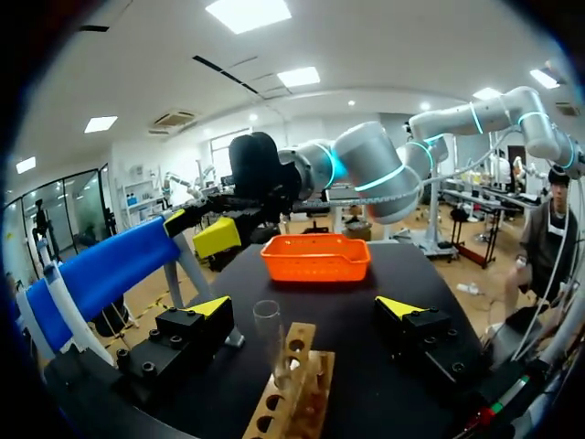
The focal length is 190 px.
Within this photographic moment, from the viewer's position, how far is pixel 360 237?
2330 millimetres

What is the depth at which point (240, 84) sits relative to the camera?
2.375 m

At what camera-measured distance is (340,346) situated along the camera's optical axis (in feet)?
1.019

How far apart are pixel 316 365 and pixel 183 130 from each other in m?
5.219

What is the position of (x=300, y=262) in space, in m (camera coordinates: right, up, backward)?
(-0.003, -0.089, -0.500)

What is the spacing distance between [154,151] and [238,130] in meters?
2.590

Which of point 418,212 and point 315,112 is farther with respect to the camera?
point 315,112

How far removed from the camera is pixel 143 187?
3280 mm

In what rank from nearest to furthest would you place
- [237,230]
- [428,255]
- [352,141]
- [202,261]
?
1. [237,230]
2. [352,141]
3. [428,255]
4. [202,261]

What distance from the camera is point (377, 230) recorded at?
293.5 centimetres

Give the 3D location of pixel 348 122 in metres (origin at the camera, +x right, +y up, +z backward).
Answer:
(1.267, 2.864, -4.545)

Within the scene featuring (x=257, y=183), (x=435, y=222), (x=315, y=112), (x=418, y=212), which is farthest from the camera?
(x=315, y=112)

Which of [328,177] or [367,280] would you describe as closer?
[328,177]

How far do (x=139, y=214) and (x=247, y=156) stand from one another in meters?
4.563

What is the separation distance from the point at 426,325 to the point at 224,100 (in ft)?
13.189

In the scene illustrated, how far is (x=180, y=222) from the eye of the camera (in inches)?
8.24

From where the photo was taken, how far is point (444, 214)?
3360 mm

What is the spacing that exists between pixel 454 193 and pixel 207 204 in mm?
2616

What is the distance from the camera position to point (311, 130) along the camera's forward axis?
188.16 inches

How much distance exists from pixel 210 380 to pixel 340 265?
39.8cm

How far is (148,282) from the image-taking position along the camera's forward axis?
1.918 m

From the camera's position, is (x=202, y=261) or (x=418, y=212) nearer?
(x=202, y=261)

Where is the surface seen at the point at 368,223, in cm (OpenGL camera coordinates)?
(86.4, 6.6, -239.2)
